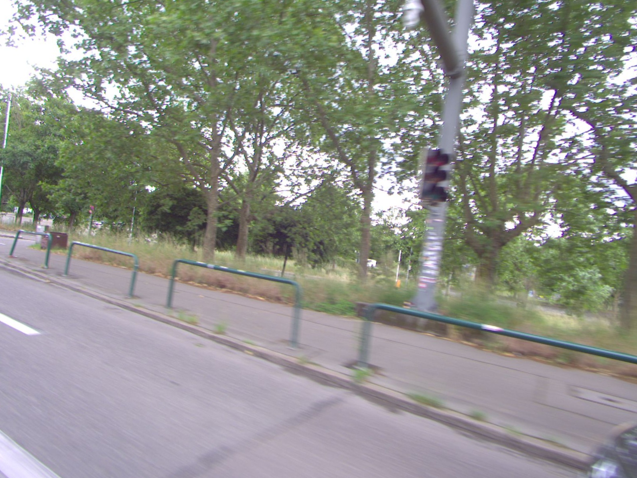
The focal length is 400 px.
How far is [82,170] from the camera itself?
16.9 metres

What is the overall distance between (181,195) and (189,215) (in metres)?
1.60

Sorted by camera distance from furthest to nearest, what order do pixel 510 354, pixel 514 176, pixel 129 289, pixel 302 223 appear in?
1. pixel 302 223
2. pixel 514 176
3. pixel 129 289
4. pixel 510 354

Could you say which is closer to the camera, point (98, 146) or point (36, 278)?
point (36, 278)

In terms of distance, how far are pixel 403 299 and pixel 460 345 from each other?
7.10 ft

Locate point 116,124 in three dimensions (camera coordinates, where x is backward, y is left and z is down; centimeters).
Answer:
(-1390, 714, -388)

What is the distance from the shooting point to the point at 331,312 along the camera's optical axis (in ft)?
29.1

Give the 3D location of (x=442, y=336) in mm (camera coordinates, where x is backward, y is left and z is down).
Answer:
(-7916, -2462, 1866)

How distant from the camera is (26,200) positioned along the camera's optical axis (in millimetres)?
39648

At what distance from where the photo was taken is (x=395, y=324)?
8381 mm

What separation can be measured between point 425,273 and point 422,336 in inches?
51.3

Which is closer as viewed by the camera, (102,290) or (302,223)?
(102,290)

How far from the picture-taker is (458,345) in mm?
7335

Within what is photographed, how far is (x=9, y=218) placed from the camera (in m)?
36.3

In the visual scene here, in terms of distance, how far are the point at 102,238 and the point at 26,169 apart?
939 inches

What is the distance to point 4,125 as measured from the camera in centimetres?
4256

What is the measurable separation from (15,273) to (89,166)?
8.96 meters

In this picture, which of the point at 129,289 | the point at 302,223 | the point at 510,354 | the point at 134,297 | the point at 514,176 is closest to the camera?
the point at 510,354

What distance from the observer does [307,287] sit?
9.55 metres

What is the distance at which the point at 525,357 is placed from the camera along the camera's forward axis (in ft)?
23.1

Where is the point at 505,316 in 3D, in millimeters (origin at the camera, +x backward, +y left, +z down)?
(-8702, -4078, 1637)

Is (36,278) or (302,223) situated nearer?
(36,278)

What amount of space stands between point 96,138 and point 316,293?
601 inches
